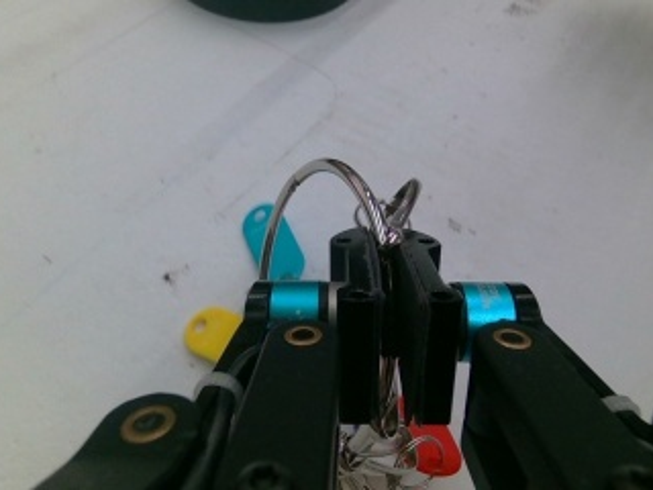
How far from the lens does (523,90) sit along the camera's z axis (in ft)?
0.96

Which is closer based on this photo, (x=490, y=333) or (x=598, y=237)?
(x=490, y=333)

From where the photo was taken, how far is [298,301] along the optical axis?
86 mm

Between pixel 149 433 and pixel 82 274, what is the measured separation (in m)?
0.18

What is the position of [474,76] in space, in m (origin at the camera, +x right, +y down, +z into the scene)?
(0.101, -0.115, 0.298)

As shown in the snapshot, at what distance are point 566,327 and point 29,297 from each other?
24.6cm

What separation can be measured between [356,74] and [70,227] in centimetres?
19.2

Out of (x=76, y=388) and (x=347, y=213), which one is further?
(x=347, y=213)

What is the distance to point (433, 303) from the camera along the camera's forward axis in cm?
8.0

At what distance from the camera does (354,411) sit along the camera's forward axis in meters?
0.09

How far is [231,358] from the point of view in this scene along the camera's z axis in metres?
0.08

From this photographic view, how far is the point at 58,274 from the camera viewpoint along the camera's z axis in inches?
8.06

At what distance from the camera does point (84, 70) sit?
0.28m

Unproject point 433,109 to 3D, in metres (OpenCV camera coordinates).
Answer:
(0.068, -0.086, 0.278)

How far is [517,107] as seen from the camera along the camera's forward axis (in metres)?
0.28

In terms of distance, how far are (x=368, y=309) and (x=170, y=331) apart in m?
0.14

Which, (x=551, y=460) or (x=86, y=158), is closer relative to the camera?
(x=551, y=460)
